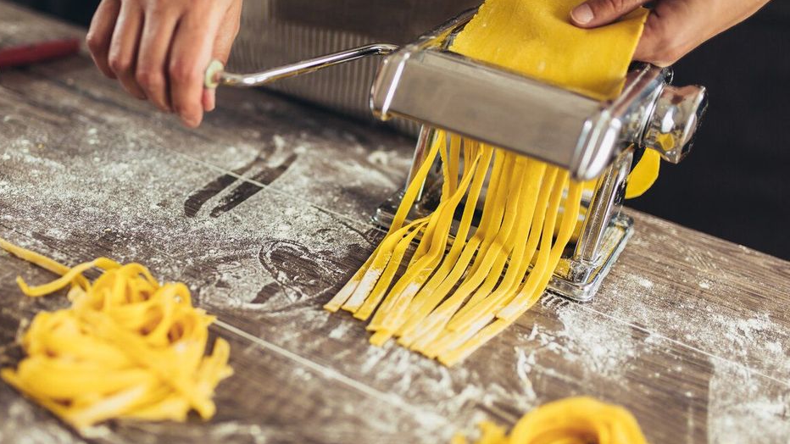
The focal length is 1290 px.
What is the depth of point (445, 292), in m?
0.934
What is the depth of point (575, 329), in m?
0.925
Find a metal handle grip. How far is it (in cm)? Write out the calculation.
Pixel: (290, 69)
Edges: (204, 83), (399, 47)
Span in the image = sqrt((399 - 204)^2 + (83 - 47)^2) = 198 px
True span: about 14.0 cm
Distance = focal length * true span / span in the image = 1290 * 14.0 / 198 = 91.2 cm
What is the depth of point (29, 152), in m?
1.066
